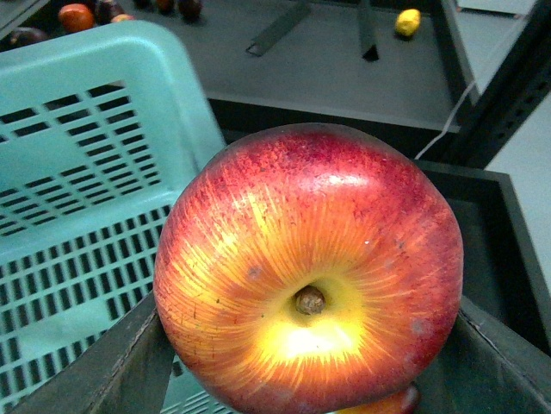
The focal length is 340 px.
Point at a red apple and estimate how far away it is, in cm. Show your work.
Pixel: (310, 268)
Endpoints: (155, 269), (461, 269)
Size in the image = 461 - 155 = 306 px
Physical size ≈ 6.5 cm
Depth = focal length * physical size / size in the image = 340 * 6.5 / 306 = 7.2 cm
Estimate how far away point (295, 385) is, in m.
0.071
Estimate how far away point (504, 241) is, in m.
0.608
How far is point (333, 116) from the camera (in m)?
0.731
